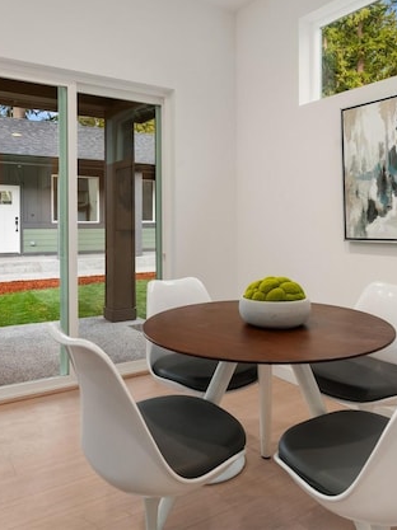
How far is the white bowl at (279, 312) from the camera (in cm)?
172.1
